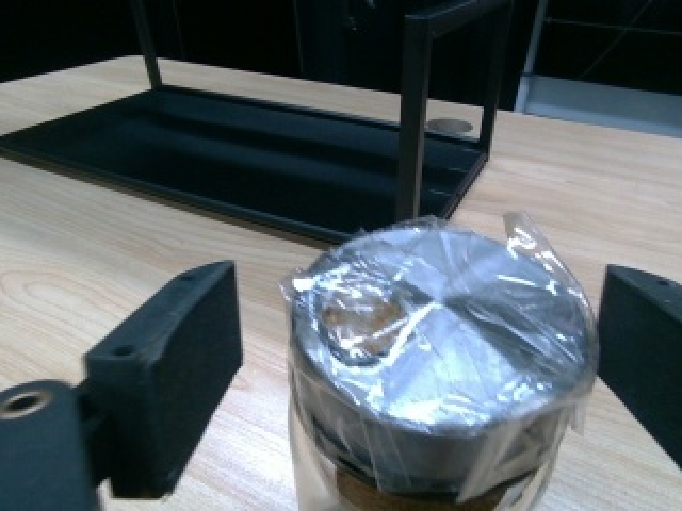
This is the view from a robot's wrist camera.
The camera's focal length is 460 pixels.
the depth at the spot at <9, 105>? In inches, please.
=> 17
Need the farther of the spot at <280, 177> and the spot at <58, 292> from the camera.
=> spot at <280, 177>
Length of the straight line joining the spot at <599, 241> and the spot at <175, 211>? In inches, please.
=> 10
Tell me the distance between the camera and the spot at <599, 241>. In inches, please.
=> 10
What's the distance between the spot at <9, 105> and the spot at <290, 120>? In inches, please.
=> 10
